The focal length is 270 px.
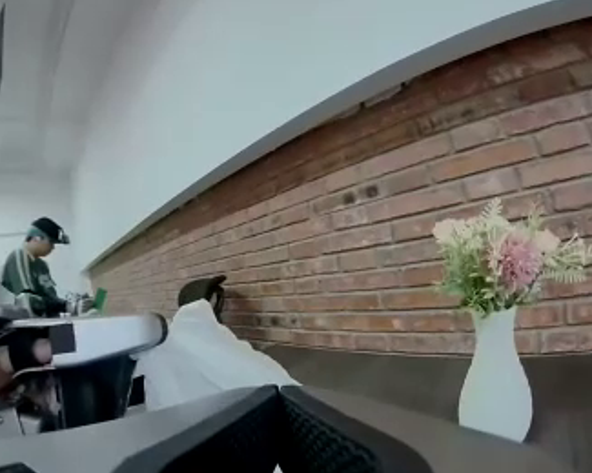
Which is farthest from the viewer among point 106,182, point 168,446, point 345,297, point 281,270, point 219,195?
point 106,182

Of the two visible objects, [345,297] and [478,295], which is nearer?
[478,295]

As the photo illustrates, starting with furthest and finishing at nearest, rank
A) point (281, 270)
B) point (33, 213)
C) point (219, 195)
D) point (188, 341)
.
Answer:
point (33, 213), point (219, 195), point (281, 270), point (188, 341)

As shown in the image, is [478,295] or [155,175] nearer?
[478,295]

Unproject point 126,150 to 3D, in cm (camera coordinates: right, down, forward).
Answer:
(-112.5, -58.9, 161.9)

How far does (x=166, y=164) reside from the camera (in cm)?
122.3

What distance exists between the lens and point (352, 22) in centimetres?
57.2

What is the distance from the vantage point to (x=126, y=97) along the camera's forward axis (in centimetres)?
162.3

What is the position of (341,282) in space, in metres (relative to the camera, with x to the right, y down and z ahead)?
(0.135, 0.137, 0.800)

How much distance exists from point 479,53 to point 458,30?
138mm

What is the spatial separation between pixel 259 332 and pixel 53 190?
4.153 meters

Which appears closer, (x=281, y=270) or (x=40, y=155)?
(x=281, y=270)

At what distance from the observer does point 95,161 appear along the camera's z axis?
2259 mm

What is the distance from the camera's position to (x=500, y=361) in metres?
0.285

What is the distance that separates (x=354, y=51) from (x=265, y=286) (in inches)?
31.79

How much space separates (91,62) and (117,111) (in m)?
0.839

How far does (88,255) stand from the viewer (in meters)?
2.726

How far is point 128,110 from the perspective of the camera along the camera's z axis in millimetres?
1585

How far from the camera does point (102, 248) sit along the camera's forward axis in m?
2.185

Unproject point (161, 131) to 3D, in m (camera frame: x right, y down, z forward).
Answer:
(-0.675, -0.534, 1.257)

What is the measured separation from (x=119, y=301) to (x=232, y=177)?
2.288m

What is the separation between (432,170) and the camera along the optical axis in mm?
618

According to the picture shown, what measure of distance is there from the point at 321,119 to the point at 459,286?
607 millimetres
